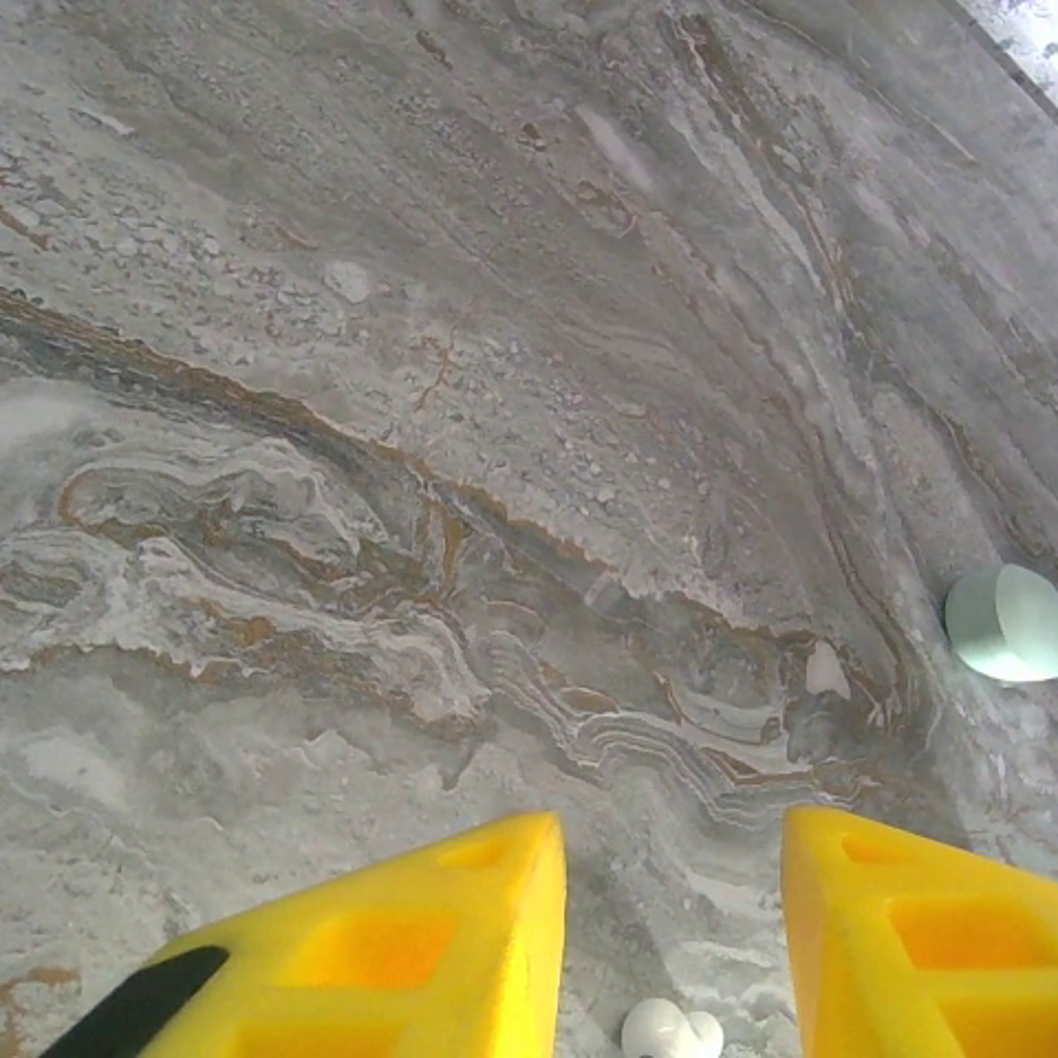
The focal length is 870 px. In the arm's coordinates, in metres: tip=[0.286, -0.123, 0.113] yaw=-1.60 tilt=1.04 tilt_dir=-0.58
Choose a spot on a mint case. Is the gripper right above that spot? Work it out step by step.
Mint case: at (1010, 624)
Spot straight below the gripper: (320, 863)
Offset right in the picture ≈ 0.230 m
Offset up in the picture ≈ 0.082 m
Picture right, in the arm's axes = (cos(yaw), sin(yaw)) = (cos(-1.60), sin(-1.60)) = (-0.029, -1.000)
Picture up, in the arm's axes = (-sin(yaw), cos(yaw)) = (1.000, -0.029)
Move = offset right × picture right + offset up × picture up = 0.230 × (-0.029, -1.000) + 0.082 × (1.000, -0.029) = (0.075, -0.232) m
New position = tip + move = (0.286, -0.123) + (0.075, -0.232) = (0.361, -0.355) m
Length of the move = √(0.075² + (-0.232)²) = 0.244 m
Lined up (within 0.02 m)? 0.244 ≥ 0.02, so no
